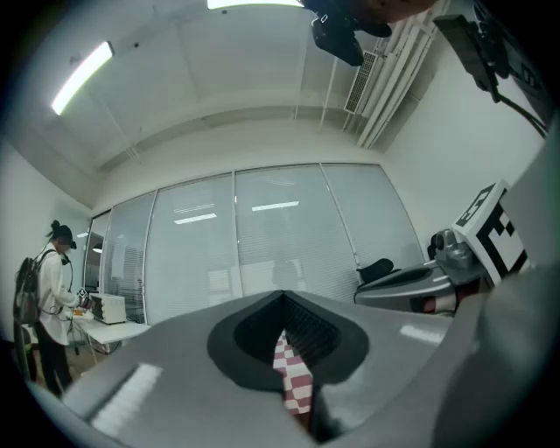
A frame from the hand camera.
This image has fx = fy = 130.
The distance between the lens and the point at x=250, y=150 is 153.0 centimetres.
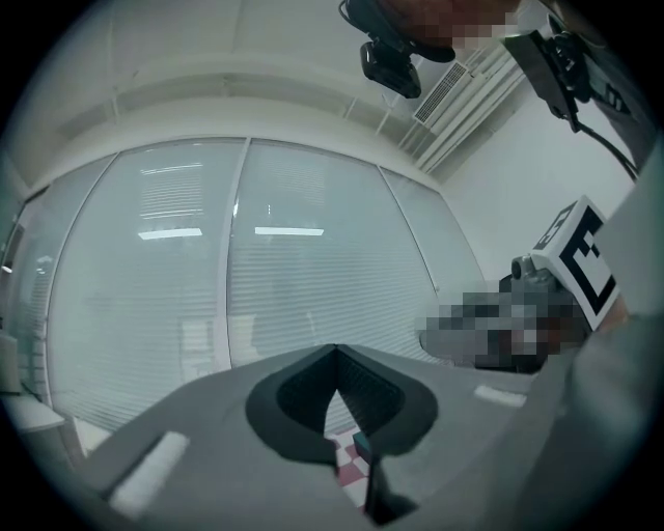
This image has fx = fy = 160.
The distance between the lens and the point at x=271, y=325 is 47.6 centimetres.
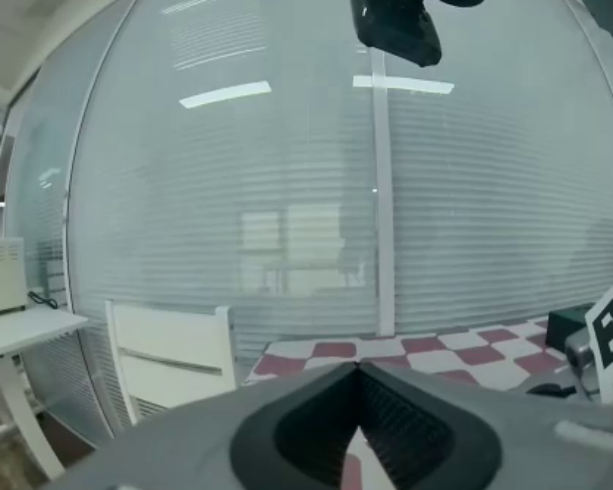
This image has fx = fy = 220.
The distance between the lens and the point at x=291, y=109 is 46.1 centimetres.
